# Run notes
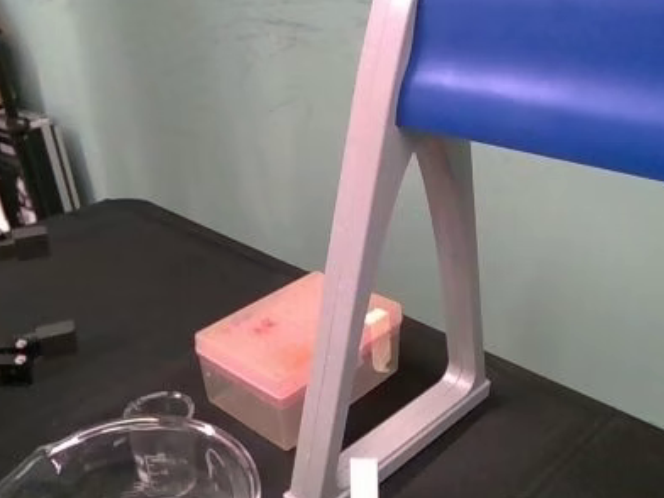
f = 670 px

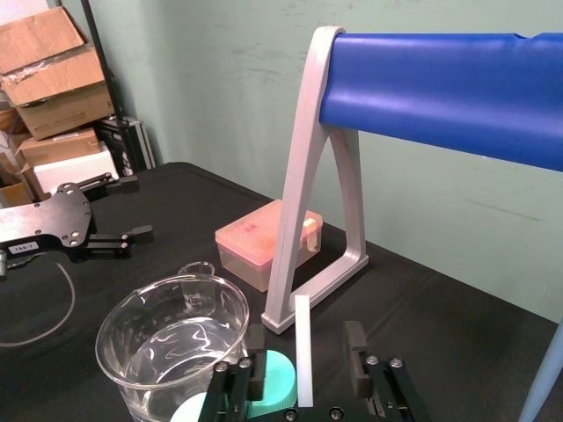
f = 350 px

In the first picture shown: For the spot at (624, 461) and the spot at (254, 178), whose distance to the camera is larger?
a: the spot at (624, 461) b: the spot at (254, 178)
b
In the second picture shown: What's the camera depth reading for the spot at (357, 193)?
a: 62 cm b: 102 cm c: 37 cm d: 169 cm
c
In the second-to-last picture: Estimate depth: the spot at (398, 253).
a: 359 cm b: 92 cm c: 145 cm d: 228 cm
b
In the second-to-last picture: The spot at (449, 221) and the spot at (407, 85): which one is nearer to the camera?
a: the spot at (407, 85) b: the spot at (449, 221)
a
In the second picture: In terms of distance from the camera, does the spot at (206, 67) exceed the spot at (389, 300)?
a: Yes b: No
a
